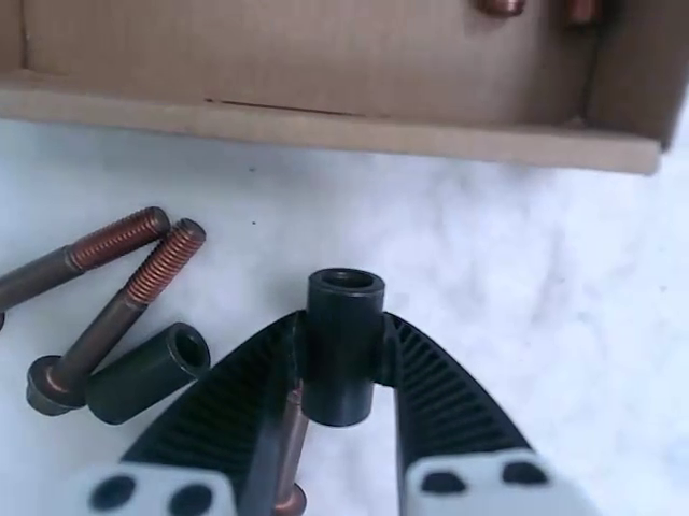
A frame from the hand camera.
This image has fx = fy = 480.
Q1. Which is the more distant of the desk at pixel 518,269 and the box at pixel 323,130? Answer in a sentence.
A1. I think the desk.

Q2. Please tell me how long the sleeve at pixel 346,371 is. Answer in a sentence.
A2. I'd guess 4.0 cm.

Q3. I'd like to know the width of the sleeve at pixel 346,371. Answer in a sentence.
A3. I'd put it at 1.9 cm.

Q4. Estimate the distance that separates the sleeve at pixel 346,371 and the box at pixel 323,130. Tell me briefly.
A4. About 5.9 cm, straight-line.

